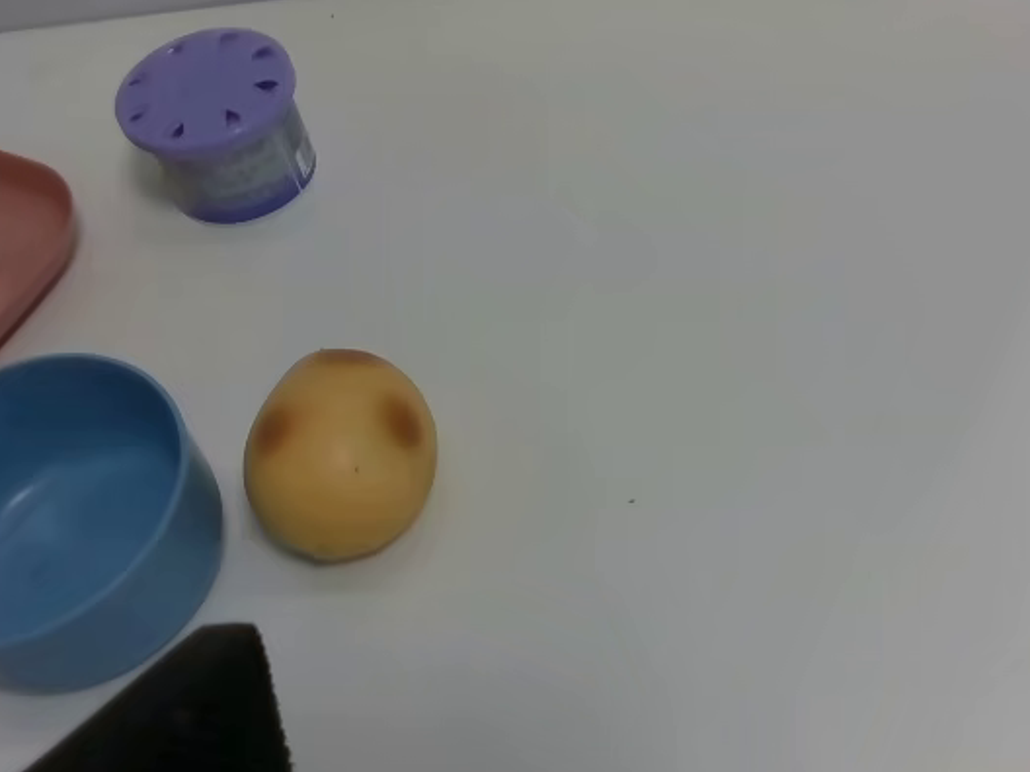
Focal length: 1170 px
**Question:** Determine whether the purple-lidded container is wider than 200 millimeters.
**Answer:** No

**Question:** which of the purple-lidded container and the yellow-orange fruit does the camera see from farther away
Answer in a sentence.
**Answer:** The farther one is the purple-lidded container.

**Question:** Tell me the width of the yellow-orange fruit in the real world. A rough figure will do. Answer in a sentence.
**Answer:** I'd put it at 63 millimeters.

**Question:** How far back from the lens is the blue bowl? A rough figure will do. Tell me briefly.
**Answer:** Maybe 446 millimeters.

